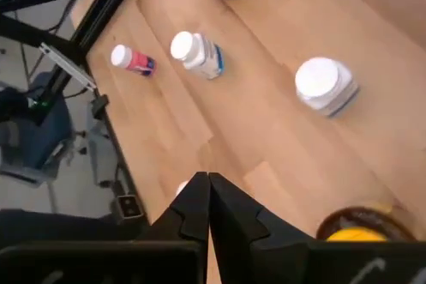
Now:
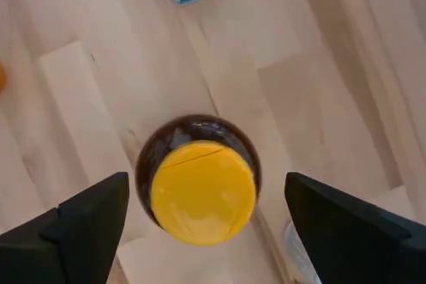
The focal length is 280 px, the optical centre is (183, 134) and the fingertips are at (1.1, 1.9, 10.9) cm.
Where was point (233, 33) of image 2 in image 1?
[386, 126]
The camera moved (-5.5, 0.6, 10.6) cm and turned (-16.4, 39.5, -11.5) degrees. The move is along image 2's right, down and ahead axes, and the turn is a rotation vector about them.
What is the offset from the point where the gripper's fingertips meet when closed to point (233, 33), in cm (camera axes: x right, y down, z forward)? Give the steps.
Same point in image 1: (386, 126)
Lens distortion: small
Corrected for the turn = (386, 126) rotated by (16.4, -39.5, 11.5) degrees = (174, 67)
Shift in x = 174 - 233 = -59 px
Pixels from centre = 174 - 183 = -9 px
Depth = (focal length * move right - pixels from centre * move ahead) / shift = (280 * (-5.5) - (-9) * 10.6) / (-59) = (-1540 - (-95.4)) / (-59) = -1444.6 / (-59) = 24.5 cm
Right of the camera = (x - centre x) * depth / focal length = (233 - 183) * 24.5 / 280 = 4.4 cm
Down from the camera = (y - centre y) * depth / focal length = (33 - 134) * 24.5 / 280 = -8.8 cm
From the fingertips = (right, down, depth) - fingertips = (4.4, -8.8, 24.5) - (1.1, 1.9, 10.9) = (3.3, -10.7, 13.6) cm
Would the fingertips close on that exact spot? no
